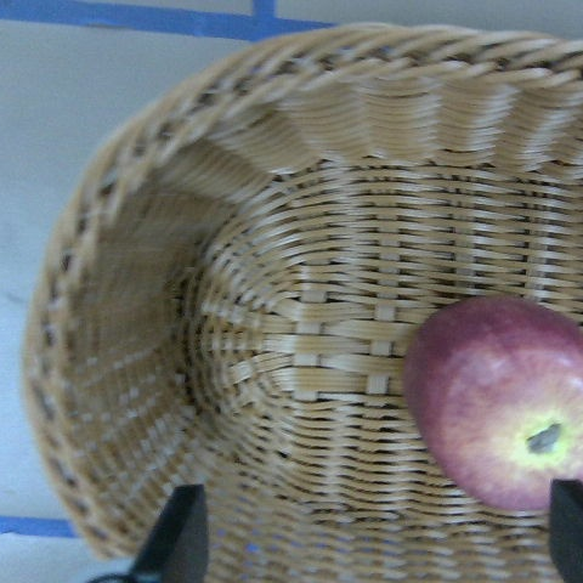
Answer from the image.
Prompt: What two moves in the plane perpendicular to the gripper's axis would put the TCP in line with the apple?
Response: Right 0.047 m, up 0.021 m.

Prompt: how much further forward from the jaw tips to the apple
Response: 0.025 m.

